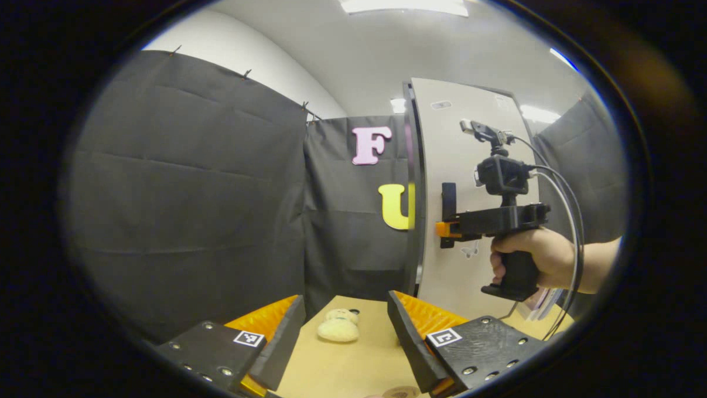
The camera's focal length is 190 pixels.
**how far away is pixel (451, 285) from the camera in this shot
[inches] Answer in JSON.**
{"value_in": 19}

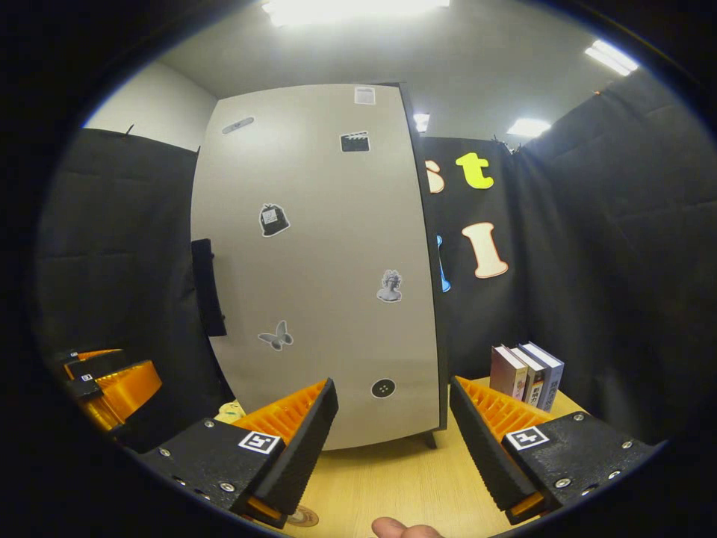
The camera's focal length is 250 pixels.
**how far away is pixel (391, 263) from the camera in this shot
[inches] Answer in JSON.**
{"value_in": 14}

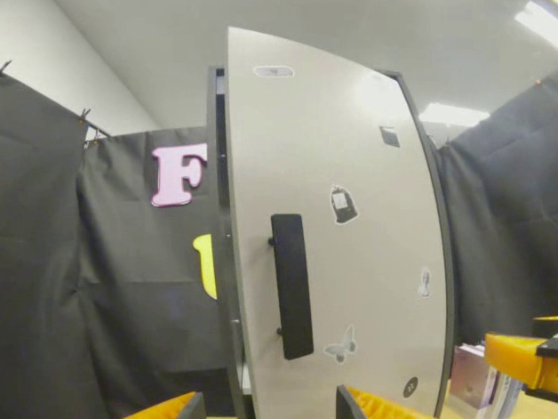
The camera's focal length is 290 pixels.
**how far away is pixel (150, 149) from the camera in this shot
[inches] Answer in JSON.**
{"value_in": 53}

